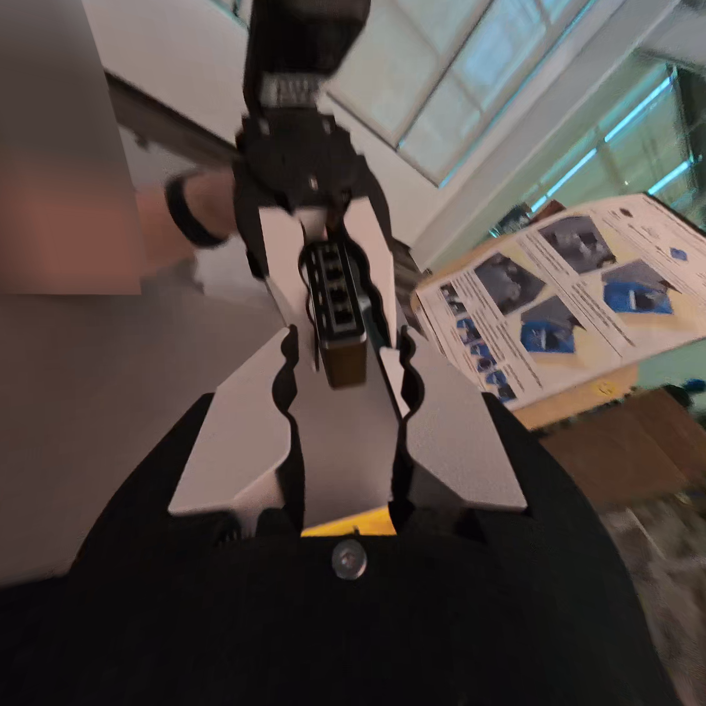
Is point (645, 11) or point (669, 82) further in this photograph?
point (669, 82)

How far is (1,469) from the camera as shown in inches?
9.61

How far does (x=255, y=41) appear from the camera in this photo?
13.8 cm

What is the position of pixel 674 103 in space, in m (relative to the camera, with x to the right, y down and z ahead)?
(3.501, -2.716, 3.229)

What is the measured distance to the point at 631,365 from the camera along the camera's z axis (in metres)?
0.387

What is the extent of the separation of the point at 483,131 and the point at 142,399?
386.8 cm

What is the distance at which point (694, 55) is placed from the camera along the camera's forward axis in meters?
2.096

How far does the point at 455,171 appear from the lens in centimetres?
318.5

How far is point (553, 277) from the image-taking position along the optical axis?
477 millimetres

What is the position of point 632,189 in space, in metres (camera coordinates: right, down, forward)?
(3.852, -2.256, 4.080)

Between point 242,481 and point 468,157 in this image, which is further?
point 468,157

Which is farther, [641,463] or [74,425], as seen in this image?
[641,463]

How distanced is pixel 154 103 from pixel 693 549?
6897 mm

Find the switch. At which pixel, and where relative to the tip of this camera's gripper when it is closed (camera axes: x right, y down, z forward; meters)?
(336,302), offset (-0.009, -0.020, 0.029)

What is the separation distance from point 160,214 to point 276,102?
7.29 inches

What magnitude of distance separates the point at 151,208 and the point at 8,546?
0.305m

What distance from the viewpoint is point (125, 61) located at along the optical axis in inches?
78.07

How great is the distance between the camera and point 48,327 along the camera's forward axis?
0.323 metres
